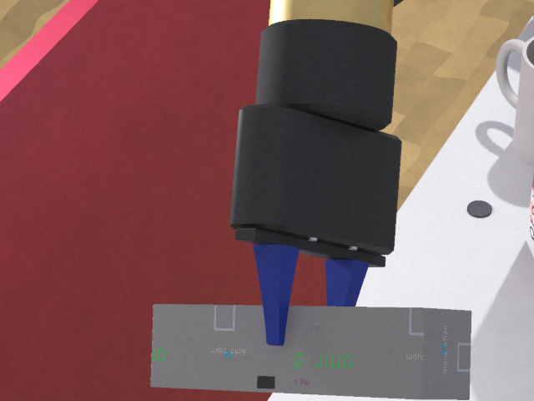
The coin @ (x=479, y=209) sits 1.76 metres from the camera.
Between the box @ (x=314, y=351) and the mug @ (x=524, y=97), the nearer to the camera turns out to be the box.
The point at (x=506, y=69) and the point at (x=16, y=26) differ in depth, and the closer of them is the point at (x=506, y=69).
